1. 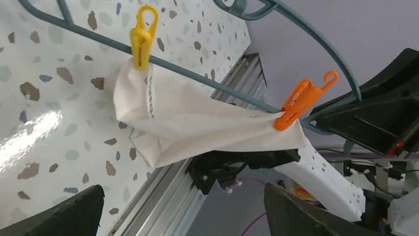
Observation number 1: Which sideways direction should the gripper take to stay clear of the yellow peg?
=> Right
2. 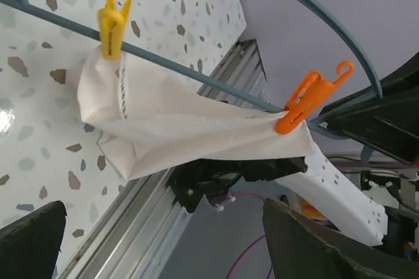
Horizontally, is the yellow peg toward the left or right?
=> Left
